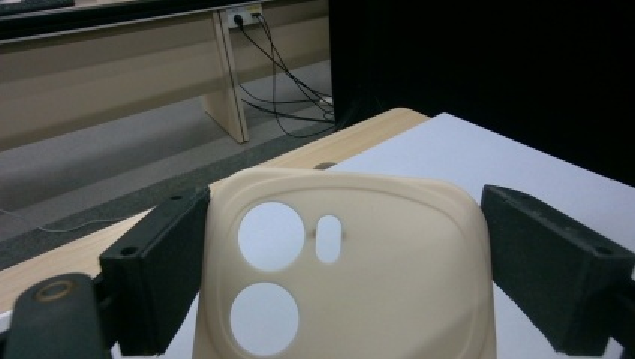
* **closer: the spot at (x=226, y=169) or the spot at (x=180, y=314):** spot at (x=180, y=314)
* **the spot at (x=358, y=250) camera distance (centimetres):** 8.7
* **viewer distance to the phone case at pixel (x=375, y=275) (centimetres):** 8.6
* **the spot at (x=24, y=142) z distance from camera (centimetres):** 127.1
* **the spot at (x=17, y=174) depth from viewpoint (centimetres):** 166.6
* **farther from camera (the spot at (x=156, y=60) vs the spot at (x=575, y=337)):** spot at (x=156, y=60)
* **est. distance the phone case at pixel (x=375, y=275) to the spot at (x=24, y=142) (centimetres):** 167.3
